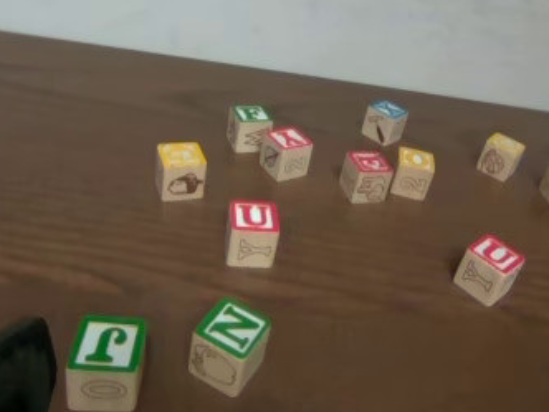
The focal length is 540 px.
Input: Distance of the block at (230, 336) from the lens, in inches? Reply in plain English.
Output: Roughly 10.2 inches.
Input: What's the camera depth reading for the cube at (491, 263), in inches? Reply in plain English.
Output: Roughly 13.6 inches from the viewpoint.
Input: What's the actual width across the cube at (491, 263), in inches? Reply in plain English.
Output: It's about 1.4 inches across.
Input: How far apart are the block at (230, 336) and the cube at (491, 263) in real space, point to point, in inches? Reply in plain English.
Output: Estimated: 7.0 inches.
